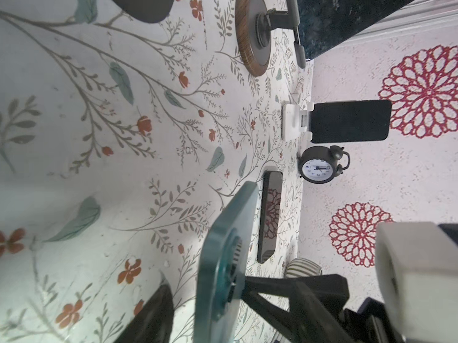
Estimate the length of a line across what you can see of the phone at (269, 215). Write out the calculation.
Real span ≈ 14.7 cm
Edge pixels: (265, 261), (274, 171)
Apparent span = √((274 − 265)² + (261 − 171)²) = 90 px
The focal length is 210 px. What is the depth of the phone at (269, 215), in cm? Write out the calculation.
Depth = focal length × real span ÷ apparent span = 210 × 14.7 ÷ 90 = 34.3 cm
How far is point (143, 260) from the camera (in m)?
0.151
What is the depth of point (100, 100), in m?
0.117
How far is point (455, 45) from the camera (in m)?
0.489
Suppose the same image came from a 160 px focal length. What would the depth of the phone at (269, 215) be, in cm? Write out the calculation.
Depth = focal length × real span ÷ apparent span = 160 × 14.7 ÷ 90 = 26.1 cm
